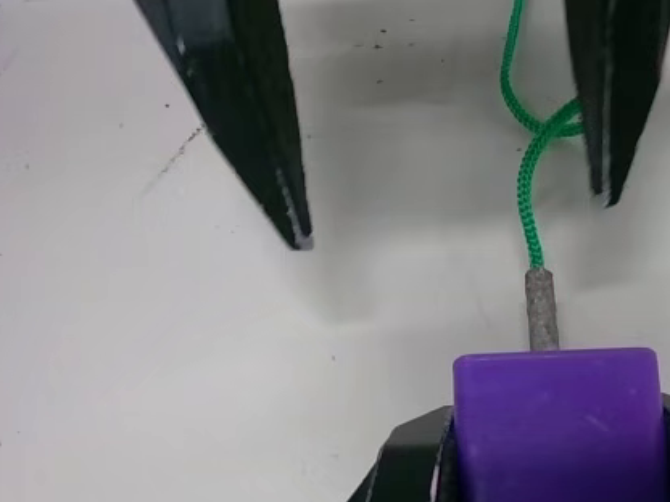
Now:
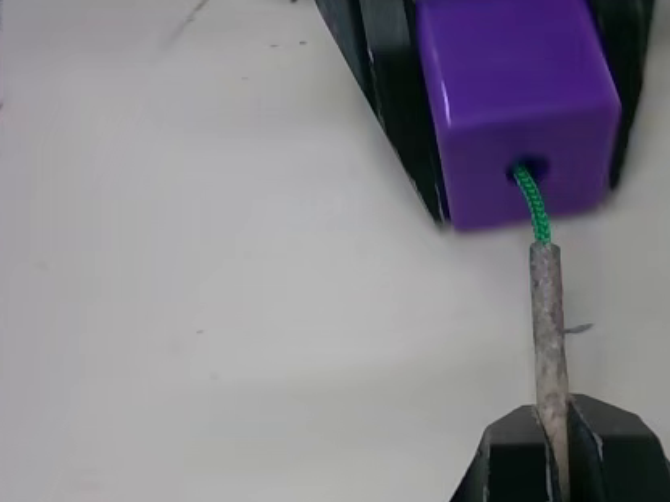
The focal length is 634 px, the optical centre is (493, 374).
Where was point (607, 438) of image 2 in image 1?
on the gripper
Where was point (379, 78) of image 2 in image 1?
moved
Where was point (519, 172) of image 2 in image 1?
moved
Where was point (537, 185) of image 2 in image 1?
moved
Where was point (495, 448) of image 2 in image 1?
on the gripper
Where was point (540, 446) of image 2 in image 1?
on the gripper
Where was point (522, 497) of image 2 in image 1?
on the gripper
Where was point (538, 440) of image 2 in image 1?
on the gripper
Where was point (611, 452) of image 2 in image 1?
on the gripper
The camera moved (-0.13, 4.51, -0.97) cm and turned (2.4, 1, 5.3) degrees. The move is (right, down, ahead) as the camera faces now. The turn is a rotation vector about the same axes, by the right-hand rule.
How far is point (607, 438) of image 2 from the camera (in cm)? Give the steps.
Same point in image 1: it moves with the camera, so can't triangulate
Depth by eye ~ 7.6 cm
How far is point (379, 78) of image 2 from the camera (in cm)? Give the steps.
Same point in image 1: it moved, so can't triangulate
Depth by eye ~ 10.7 cm
